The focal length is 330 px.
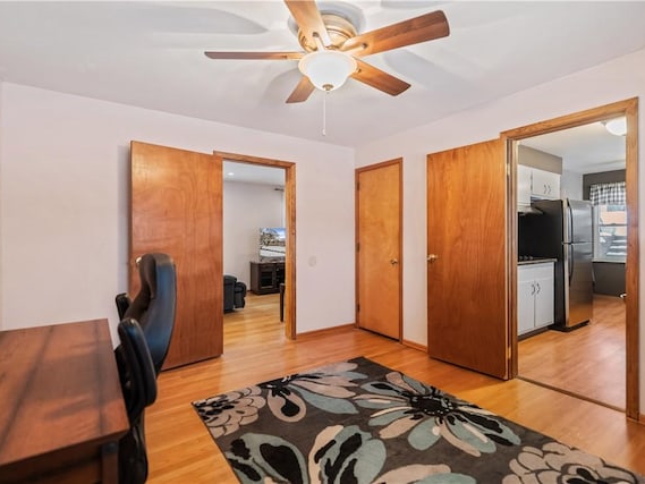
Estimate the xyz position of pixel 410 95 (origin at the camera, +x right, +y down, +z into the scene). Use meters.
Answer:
(0.75, -1.23, 2.76)

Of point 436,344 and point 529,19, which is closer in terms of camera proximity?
point 529,19

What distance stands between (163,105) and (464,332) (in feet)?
11.2

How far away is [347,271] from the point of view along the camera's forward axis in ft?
14.4

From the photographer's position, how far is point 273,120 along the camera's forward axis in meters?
3.36

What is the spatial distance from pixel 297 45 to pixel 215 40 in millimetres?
487

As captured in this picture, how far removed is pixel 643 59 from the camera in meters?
2.03

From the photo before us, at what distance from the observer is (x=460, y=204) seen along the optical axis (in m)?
3.01

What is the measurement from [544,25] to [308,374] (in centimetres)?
294

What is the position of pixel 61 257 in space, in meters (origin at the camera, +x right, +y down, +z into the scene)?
(-2.10, 0.13, 2.76)

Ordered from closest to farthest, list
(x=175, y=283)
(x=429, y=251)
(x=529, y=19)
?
(x=175, y=283)
(x=529, y=19)
(x=429, y=251)

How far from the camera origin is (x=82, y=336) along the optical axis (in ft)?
4.89

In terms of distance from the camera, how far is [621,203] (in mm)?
6013

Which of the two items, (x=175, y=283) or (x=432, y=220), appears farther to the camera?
(x=432, y=220)

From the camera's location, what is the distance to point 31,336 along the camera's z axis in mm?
1517

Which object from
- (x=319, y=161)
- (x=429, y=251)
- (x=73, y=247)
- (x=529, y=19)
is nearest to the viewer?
(x=529, y=19)

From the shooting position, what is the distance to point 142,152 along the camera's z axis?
2.91 metres

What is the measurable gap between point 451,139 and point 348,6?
6.31 ft

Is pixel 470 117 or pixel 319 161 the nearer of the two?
pixel 470 117

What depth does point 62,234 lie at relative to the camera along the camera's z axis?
9.07 feet

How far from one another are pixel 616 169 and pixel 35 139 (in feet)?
27.4

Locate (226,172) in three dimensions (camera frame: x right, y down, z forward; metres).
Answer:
(-1.71, -1.24, 5.98)

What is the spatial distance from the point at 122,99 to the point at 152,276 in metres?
2.49
